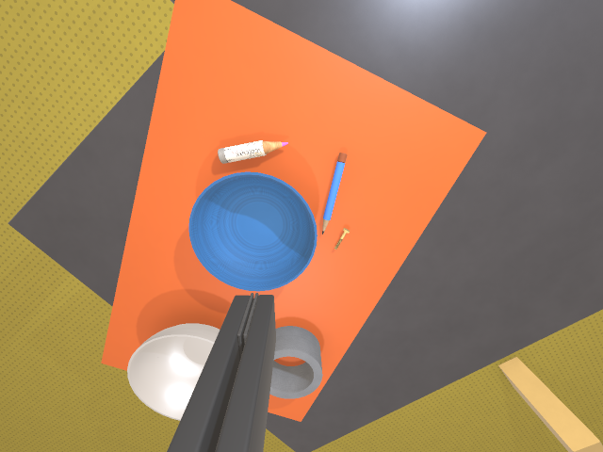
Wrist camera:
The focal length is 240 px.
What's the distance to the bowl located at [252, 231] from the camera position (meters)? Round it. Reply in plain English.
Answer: I'd estimate 0.34 metres.
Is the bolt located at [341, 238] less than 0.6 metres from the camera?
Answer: yes
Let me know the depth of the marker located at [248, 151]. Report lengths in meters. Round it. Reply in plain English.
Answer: Its depth is about 0.29 metres.
